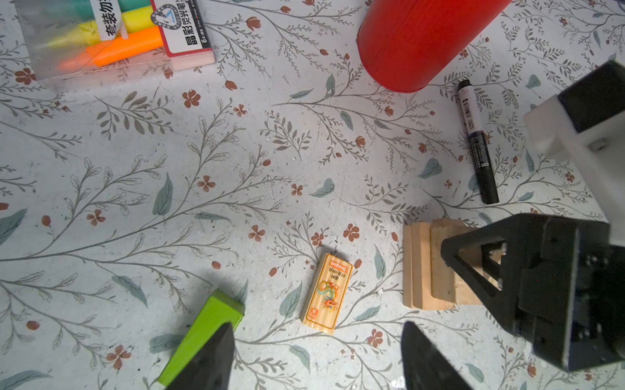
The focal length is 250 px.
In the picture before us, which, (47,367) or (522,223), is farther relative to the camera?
(47,367)

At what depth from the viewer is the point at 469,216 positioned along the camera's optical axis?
28.4 centimetres

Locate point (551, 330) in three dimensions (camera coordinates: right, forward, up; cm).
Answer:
(11.8, 12.0, -6.3)

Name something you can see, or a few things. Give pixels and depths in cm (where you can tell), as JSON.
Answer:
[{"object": "dragon-printed block", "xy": [327, 294], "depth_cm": 22.0}, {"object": "lime-green block", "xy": [202, 338]}]

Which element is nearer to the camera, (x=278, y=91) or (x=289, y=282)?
(x=289, y=282)

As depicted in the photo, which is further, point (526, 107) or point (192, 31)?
point (526, 107)

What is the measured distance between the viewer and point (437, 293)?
21.9 cm

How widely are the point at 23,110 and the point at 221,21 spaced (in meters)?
0.185

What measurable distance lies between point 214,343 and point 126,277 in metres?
0.171

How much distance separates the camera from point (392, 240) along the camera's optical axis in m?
0.258

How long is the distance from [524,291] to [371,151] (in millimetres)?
174

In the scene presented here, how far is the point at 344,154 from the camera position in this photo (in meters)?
0.264

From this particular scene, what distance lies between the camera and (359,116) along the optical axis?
277 millimetres

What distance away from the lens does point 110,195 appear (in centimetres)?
21.1

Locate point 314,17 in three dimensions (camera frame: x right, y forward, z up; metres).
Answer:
(0.002, 0.288, 0.192)

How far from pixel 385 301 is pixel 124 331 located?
0.739 feet

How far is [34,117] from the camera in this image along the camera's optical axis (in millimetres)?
209

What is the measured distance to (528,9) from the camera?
0.375 metres
